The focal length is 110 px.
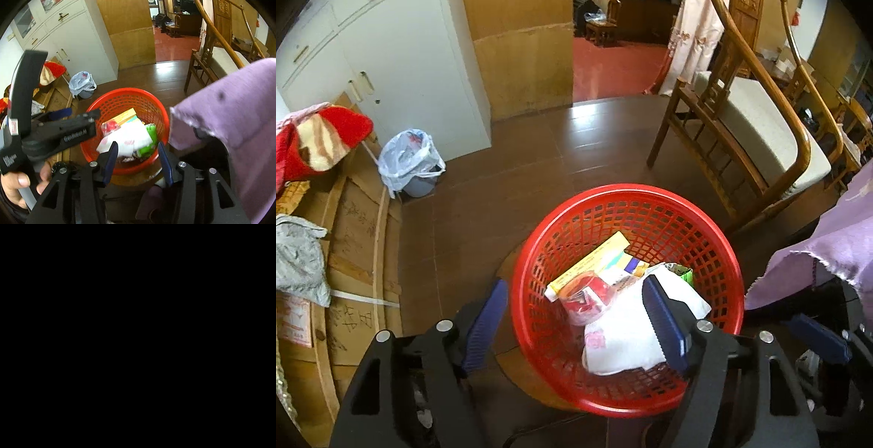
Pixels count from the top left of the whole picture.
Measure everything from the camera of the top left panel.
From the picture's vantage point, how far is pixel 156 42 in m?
1.869

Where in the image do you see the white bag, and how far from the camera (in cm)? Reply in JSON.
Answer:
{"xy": [127, 137], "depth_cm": 22.5}

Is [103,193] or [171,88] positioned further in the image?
[171,88]

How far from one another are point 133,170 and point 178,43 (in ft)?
8.246

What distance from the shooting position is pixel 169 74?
110.4 centimetres

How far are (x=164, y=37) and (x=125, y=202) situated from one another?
3042mm

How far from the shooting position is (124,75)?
3.890 feet

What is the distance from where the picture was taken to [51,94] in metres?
0.642

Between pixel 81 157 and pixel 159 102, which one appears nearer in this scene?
pixel 159 102

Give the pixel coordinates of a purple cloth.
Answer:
(232, 120)

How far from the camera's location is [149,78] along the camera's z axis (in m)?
1.106

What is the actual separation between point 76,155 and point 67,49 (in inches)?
38.43

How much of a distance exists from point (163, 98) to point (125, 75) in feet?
1.865

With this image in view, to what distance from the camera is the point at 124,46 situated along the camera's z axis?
1105mm

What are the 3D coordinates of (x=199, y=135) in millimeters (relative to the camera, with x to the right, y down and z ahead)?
(79, 23, 120)

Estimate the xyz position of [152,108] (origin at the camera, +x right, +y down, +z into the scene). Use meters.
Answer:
(0.034, -0.021, 0.261)

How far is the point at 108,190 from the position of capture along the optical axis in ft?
2.057

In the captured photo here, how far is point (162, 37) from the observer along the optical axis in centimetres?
200.2

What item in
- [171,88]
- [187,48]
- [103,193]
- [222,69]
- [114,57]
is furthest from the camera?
[187,48]

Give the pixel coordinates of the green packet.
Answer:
(149,146)
